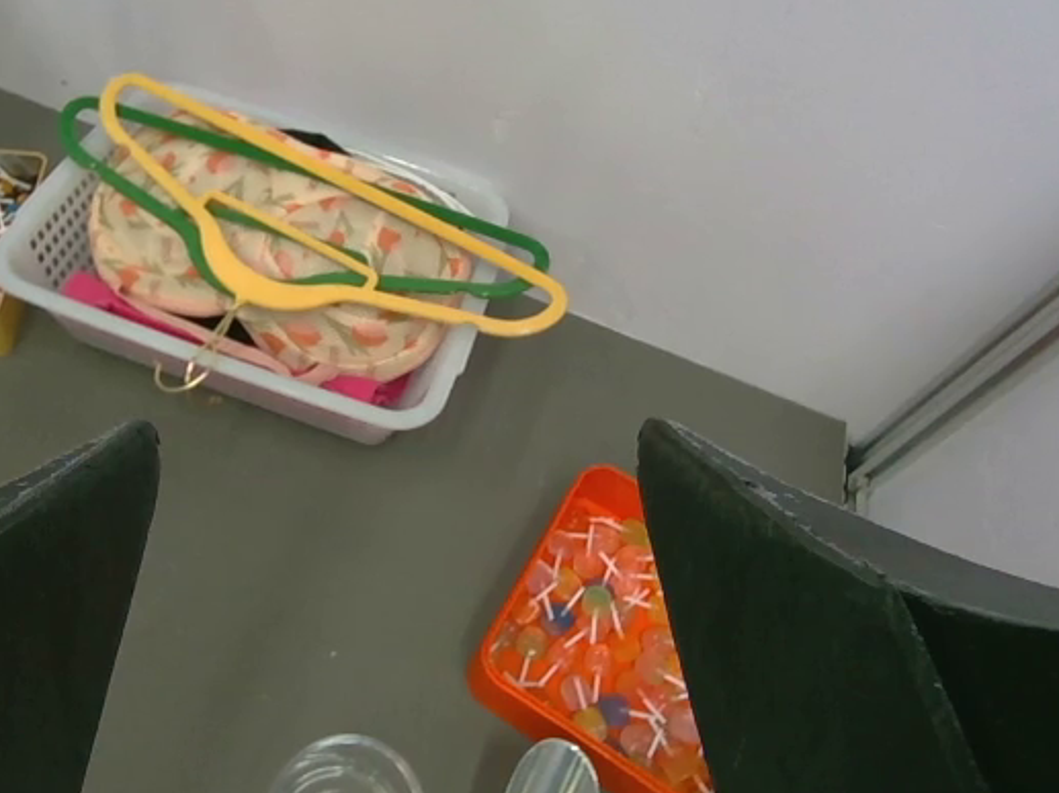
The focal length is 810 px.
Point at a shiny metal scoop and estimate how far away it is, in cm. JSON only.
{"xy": [552, 783], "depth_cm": 46.3}
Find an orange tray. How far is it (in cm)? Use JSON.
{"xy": [607, 492], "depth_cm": 62.4}
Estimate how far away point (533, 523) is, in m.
0.631
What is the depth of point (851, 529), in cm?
9.3
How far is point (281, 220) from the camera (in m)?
0.618
